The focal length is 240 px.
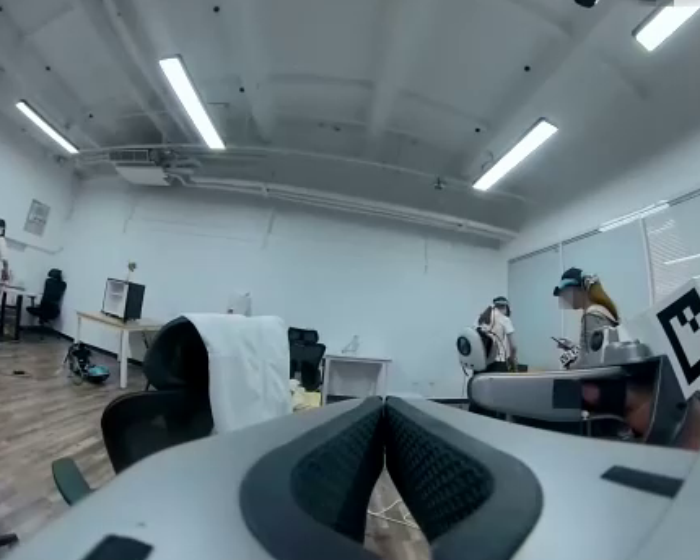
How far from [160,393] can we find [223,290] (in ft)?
11.900

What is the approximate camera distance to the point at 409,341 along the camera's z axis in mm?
3792

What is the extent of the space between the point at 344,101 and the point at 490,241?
345.6 centimetres

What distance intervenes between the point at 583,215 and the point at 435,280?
242.4 centimetres

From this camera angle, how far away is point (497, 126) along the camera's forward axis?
266.0 centimetres

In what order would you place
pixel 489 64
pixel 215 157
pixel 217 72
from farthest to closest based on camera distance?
pixel 215 157 → pixel 217 72 → pixel 489 64

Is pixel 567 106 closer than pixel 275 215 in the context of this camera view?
Yes

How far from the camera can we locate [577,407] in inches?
4.69

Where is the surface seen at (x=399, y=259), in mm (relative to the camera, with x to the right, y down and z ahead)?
(812, -335, 3956)

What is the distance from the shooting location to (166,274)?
3.627 m

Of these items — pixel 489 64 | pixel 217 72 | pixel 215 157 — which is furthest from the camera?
pixel 215 157

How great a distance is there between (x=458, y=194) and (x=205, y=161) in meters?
4.336

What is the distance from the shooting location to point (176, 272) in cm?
364.7

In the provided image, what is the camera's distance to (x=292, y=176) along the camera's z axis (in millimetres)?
3746

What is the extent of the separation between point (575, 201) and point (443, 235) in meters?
2.163

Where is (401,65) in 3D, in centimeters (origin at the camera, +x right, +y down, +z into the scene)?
(51.3, -239.8, 217.0)

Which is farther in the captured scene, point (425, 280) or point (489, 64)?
point (425, 280)

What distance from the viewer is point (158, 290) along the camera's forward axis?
3.579 metres

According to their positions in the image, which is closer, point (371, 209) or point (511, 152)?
point (511, 152)

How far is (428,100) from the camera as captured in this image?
8.445 feet

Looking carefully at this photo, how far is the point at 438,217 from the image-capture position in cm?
357.2

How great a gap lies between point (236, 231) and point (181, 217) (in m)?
1.088

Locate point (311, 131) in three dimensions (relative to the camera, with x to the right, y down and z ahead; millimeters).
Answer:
(-632, -2298, 3458)
